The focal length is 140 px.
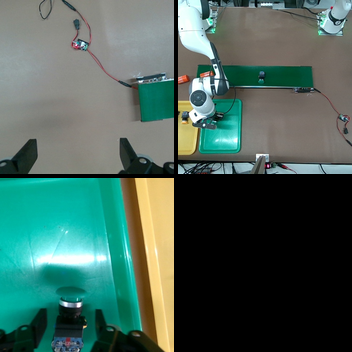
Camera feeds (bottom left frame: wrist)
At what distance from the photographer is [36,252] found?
18.8 cm

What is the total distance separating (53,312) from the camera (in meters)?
0.189

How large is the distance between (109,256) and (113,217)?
2.07 inches

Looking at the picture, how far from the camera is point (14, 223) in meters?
0.185

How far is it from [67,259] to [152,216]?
140mm

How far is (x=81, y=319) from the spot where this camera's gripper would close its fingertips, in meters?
0.018

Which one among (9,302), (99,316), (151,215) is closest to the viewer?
(99,316)

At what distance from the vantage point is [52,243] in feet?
0.625

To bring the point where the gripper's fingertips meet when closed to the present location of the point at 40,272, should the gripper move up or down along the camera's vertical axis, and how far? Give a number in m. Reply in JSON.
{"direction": "up", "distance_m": 0.050}

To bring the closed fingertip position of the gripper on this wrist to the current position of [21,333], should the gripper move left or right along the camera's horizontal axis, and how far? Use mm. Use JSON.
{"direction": "left", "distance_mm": 34}

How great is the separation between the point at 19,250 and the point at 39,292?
0.206ft

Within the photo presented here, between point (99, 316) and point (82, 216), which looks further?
point (82, 216)

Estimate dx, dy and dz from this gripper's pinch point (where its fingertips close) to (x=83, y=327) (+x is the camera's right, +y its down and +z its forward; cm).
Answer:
(1.3, 1.5, 0.3)

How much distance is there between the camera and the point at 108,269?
0.199 metres

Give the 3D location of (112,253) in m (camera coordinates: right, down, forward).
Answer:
(0.036, -0.016, 0.196)

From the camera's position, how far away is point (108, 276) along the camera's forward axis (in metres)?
0.199

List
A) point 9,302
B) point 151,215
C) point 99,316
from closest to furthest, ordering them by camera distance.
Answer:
1. point 99,316
2. point 9,302
3. point 151,215

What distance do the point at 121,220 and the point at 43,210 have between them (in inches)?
4.18

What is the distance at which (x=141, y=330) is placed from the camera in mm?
183

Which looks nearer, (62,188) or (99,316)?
(99,316)

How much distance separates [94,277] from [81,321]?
0.060 meters

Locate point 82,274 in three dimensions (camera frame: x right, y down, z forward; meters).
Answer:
(-0.006, 0.013, 0.195)

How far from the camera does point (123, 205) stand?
0.181m

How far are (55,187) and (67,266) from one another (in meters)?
0.111

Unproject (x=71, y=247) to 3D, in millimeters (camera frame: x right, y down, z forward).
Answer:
(-22, -24, 194)

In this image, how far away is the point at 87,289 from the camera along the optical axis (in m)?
0.195

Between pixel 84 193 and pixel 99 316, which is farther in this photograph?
pixel 84 193
